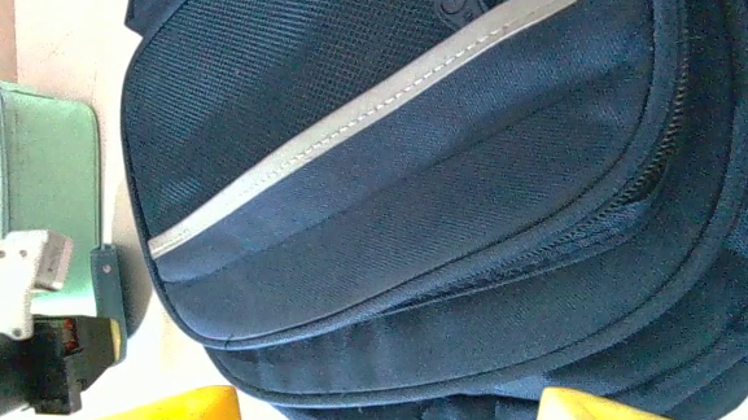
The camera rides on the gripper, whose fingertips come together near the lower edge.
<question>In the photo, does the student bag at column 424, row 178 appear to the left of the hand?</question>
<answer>No.</answer>
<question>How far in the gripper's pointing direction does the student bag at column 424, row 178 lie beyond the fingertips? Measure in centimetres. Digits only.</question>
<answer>7.1</answer>
